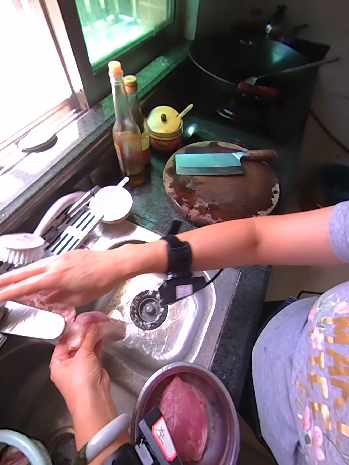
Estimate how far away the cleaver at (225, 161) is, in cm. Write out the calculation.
Edges: (175, 162), (273, 157)
Actual span ≈ 31.2 cm
Span in pixels = sqrt((273 - 175)^2 + (162 - 157)^2) = 98 px
Focal length ≈ 200 px
Distance = focal length * actual span / span in pixels = 200 * 31.2 / 98 = 63.7 cm
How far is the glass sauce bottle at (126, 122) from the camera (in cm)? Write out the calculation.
Edges: (117, 61), (132, 185)
Actual span ≈ 32.5 cm
Span in pixels = sqrt((132 - 117)^2 + (185 - 61)^2) = 125 px
Distance = focal length * actual span / span in pixels = 200 * 32.5 / 125 = 52.0 cm
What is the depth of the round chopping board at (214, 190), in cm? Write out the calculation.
Edges: (163, 183), (279, 183)
Actual span ≈ 36.0 cm
Span in pixels = 279 - 163 = 116 px
Distance = focal length * actual span / span in pixels = 200 * 36.0 / 116 = 62.1 cm
